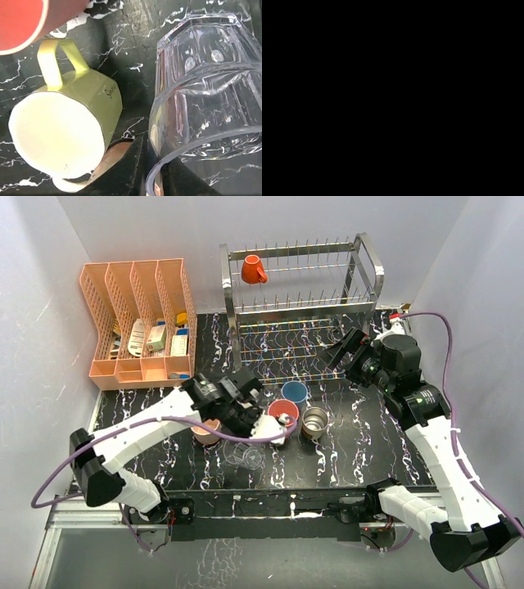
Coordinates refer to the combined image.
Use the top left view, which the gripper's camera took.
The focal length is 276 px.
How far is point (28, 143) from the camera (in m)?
0.24
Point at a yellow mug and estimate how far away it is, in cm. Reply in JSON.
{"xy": [65, 131], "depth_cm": 23.1}
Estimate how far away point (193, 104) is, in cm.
11.5
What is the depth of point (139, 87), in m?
0.33
